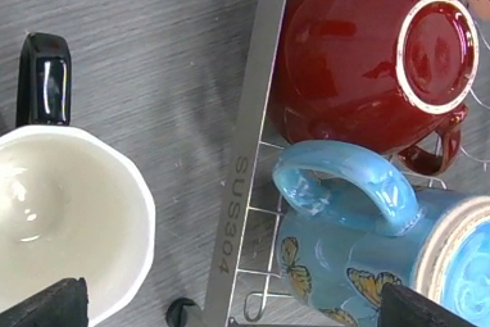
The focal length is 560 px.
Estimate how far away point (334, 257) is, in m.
0.288
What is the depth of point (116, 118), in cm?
32.8
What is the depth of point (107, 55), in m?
0.320
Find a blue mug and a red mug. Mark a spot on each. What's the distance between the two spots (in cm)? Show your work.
Blue mug: pixel (375, 234), depth ≈ 26.5 cm
Red mug: pixel (379, 44), depth ≈ 25.7 cm
Offset across the image ≈ 8.8 cm
Depth offset = 26.5 − 25.7 = 0.8 cm
Total distance = √(offset across the image² + depth offset²) = √(8.8² + 0.8²) = 8.8 cm
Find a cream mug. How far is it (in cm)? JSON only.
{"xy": [46, 201], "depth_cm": 29.3}
